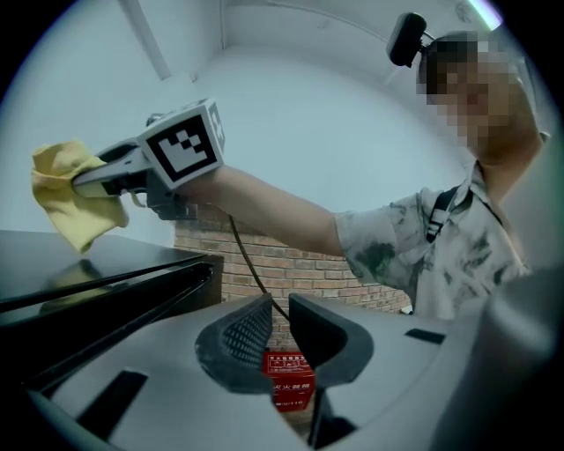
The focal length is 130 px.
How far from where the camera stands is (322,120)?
654mm

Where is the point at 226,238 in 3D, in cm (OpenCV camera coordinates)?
(-32.2, 6.9, 72.5)

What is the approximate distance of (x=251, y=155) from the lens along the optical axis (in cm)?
59.6

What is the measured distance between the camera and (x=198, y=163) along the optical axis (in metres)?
0.11

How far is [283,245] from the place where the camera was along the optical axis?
758 millimetres

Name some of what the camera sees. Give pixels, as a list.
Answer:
- fridge (89, 274)
- cloth (71, 198)

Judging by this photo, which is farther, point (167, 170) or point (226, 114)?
point (226, 114)

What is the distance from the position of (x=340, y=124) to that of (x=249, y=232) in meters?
0.87

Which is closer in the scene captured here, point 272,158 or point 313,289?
point 272,158

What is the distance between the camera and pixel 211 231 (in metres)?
0.72

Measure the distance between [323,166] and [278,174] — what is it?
0.819 ft

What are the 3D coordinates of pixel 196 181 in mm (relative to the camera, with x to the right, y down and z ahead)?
(-105, -55, 143)

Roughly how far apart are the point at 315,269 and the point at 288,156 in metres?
0.66

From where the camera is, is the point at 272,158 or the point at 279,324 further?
the point at 279,324

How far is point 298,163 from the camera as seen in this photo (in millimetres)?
625

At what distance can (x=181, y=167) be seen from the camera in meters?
0.10

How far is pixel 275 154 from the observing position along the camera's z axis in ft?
2.01

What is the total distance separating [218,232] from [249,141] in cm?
52.9
